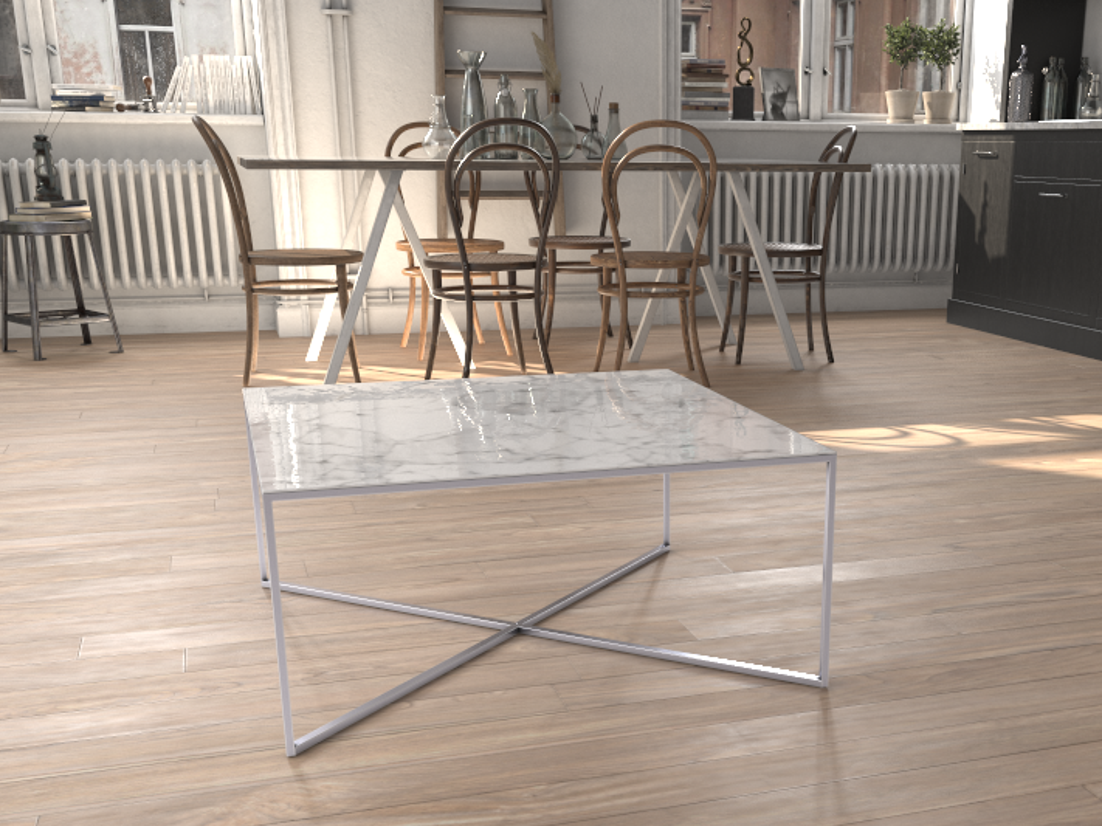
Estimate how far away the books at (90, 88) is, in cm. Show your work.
Edges: (50, 89), (121, 88)
Real size ≈ 30.2 cm
Apparent size = √((121 - 50)² + (89 - 88)²) = 71 px
Focal length ≈ 1370 px
Distance from the camera = focal length × real size / apparent size = 1370 × 30.2 / 71 = 582.7 cm
